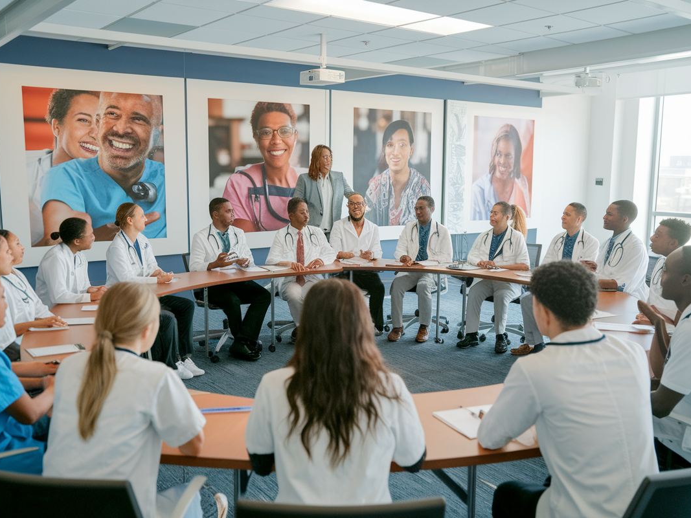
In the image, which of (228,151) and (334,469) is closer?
(334,469)

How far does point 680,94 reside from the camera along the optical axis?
8063 mm

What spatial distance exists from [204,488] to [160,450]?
1129mm

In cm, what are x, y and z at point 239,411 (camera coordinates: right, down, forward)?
(-40, 58, 214)

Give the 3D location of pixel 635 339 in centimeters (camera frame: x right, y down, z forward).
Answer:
(161, 45, 316)

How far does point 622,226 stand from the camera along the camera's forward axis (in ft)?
16.3

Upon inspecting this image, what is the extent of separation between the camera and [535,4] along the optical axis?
4.91m

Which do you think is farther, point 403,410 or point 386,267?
point 386,267

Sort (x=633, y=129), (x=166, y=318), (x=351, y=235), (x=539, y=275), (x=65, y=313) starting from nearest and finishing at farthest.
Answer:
(x=539, y=275) < (x=65, y=313) < (x=166, y=318) < (x=351, y=235) < (x=633, y=129)

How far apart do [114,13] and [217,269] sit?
8.14ft

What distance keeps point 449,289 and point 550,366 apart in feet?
21.4

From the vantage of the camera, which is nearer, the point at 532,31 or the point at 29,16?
the point at 29,16

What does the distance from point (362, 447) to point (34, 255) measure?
5.38m

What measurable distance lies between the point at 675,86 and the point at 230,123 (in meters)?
6.24

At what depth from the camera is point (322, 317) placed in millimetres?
1520

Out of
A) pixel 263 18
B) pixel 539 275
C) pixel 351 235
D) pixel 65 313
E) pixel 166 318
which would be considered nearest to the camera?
pixel 539 275

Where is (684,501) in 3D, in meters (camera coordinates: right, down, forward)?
(0.87, 0.63, 1.47)

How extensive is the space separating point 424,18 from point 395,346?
3142 millimetres

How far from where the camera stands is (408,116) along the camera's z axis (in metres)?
8.10

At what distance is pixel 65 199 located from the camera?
18.9 feet

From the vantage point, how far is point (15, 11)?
4.16 meters

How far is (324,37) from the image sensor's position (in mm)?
5813

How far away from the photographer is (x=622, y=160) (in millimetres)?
9166
